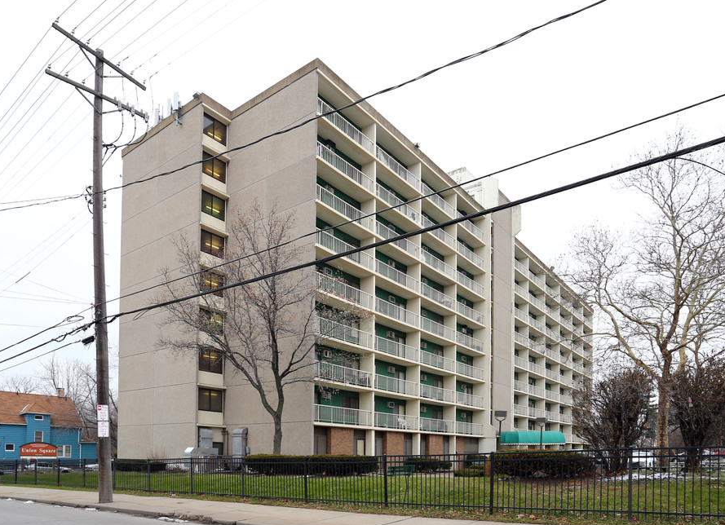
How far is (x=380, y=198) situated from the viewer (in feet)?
127

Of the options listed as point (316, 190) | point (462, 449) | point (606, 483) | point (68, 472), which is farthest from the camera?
point (462, 449)

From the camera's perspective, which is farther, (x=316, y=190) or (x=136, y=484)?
(x=316, y=190)

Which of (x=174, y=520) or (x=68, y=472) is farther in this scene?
(x=68, y=472)

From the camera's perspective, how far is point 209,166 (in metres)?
36.9

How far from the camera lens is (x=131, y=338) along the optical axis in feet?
129

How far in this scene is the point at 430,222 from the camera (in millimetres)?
47468

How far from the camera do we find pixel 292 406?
32.5 m

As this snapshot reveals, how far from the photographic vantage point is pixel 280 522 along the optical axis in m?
14.3

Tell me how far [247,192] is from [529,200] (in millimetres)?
27222

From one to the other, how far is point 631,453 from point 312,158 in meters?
23.9

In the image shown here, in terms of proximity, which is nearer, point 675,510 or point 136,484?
point 675,510

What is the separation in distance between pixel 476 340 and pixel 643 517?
130 ft

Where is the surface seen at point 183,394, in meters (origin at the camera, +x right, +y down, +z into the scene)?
(-9.19, 6.81, 34.46)

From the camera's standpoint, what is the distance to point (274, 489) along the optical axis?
60.5 feet

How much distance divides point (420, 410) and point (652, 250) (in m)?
21.2

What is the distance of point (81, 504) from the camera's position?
62.9ft

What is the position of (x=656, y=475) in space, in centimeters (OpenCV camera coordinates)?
(658, 478, 1481)

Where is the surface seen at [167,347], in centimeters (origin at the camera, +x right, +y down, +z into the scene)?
(-1029, 449, 3532)

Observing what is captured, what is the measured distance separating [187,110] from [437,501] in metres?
28.3

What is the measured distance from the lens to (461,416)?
4919cm

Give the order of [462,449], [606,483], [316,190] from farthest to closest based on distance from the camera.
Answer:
1. [462,449]
2. [316,190]
3. [606,483]

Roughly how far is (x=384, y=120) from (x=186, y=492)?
2616cm
